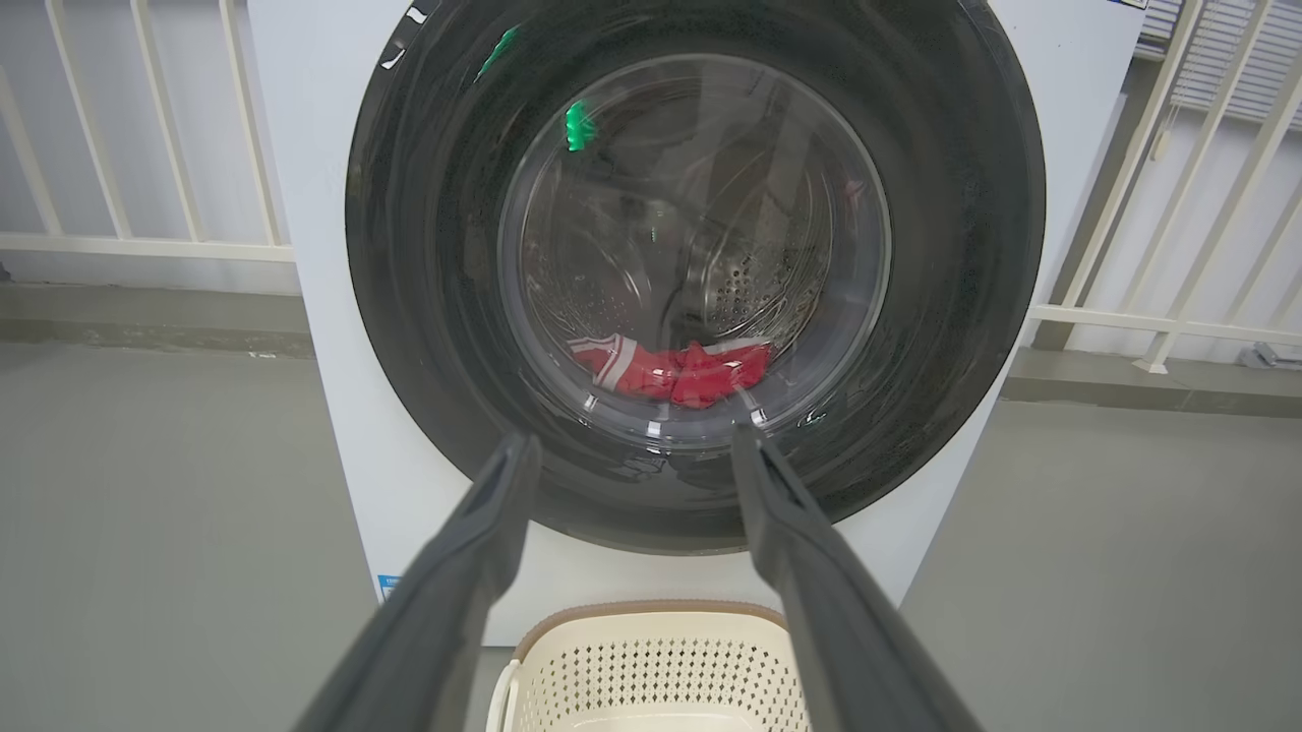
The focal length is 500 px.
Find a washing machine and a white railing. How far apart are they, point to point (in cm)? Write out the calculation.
Washing machine: at (675, 220), depth ≈ 41.2 cm
White railing: at (210, 250), depth ≈ 98.8 cm
Difference in the image plane ≈ 91.0 cm
Depth difference = 98.8 - 41.2 = 57.6 cm
Distance = √(difference in the image plane² + depth difference²) = √(91.0² + 57.6²) = 107.7 cm
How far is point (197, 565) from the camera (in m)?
0.614
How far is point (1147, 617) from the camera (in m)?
0.678
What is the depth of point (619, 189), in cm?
39.2
